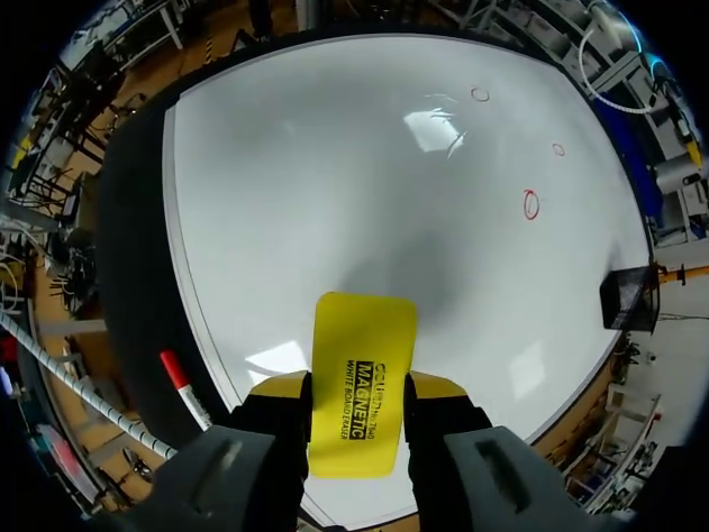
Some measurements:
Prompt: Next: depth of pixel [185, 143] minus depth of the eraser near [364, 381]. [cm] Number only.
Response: 8.7

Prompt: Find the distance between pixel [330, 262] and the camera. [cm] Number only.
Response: 17.6

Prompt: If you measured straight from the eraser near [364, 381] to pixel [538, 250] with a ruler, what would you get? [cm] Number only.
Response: 22.0

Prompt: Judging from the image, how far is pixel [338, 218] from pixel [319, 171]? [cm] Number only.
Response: 4.5

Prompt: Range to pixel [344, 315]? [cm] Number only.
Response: 10.0

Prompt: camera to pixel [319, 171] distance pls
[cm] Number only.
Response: 18.4

